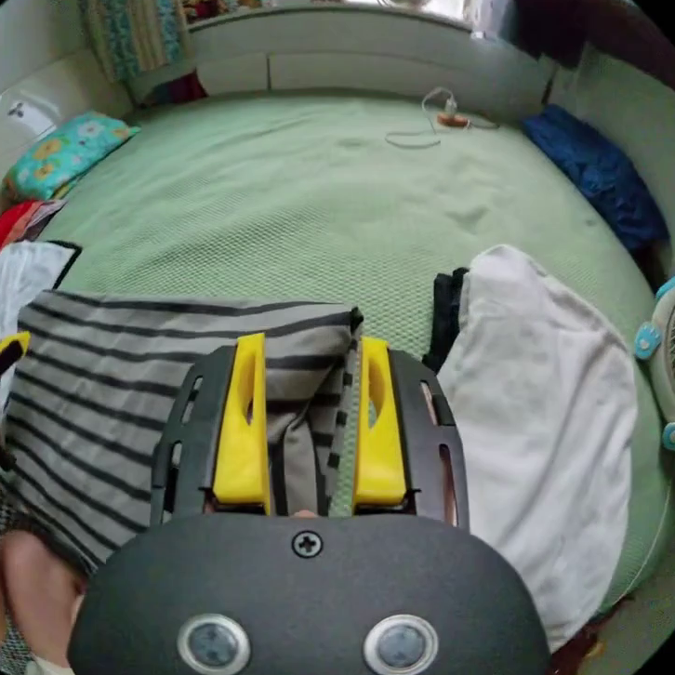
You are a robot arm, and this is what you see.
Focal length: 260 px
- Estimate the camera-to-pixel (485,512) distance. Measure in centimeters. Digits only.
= 12.6
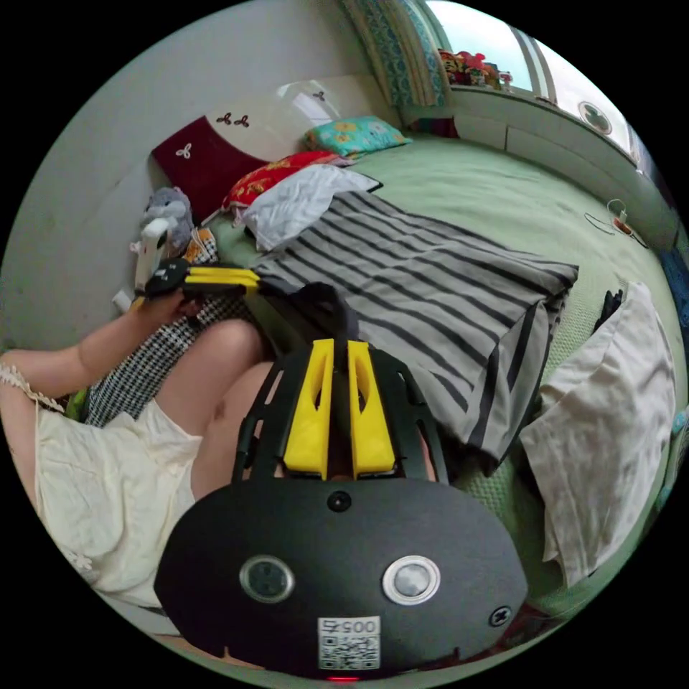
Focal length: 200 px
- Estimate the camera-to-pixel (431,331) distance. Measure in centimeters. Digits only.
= 26.9
